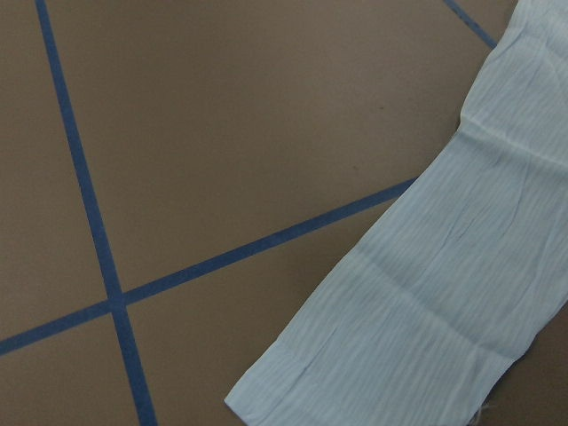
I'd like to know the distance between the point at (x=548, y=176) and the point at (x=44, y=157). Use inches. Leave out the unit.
16.3
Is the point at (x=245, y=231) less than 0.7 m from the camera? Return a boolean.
true
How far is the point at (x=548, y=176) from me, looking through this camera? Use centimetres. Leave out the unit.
33.2
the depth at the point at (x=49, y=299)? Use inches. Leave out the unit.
11.4
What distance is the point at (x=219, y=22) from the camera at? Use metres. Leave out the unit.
0.425
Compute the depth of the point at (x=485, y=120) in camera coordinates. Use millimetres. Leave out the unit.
359
